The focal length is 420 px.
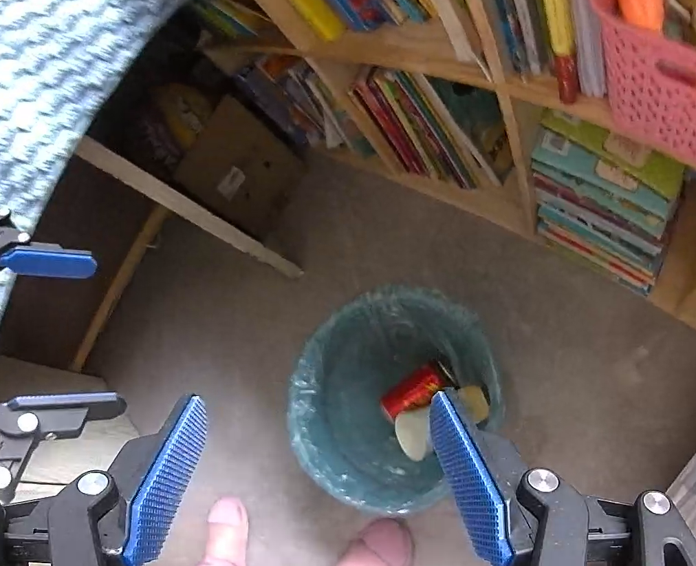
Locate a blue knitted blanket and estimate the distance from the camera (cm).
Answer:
(23, 51), 23.8 cm

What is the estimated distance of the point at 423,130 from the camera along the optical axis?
2.169 ft

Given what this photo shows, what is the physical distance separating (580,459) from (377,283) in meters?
0.483

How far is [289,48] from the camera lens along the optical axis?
1.775 ft

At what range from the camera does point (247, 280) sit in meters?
0.940

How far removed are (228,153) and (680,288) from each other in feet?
2.763

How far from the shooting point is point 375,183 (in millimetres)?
870

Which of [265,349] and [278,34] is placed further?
[265,349]

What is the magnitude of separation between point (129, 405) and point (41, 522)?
43.45 inches

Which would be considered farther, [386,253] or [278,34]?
[386,253]

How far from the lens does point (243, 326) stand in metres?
0.903

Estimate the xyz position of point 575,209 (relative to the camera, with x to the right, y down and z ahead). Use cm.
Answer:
(32.3, -10.4, 52.8)

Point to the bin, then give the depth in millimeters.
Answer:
(331, 396), 532 millimeters

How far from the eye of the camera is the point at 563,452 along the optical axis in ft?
1.832

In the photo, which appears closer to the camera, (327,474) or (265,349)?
(327,474)

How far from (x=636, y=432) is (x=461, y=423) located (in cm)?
62.2

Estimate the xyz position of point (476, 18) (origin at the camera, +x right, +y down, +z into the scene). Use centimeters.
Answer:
(11.5, -22.7, 30.1)

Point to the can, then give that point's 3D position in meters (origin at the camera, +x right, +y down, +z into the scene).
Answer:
(412, 392), at (0.097, 0.161, 0.611)

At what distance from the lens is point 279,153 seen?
0.873 meters

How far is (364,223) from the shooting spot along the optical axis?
85.2 cm
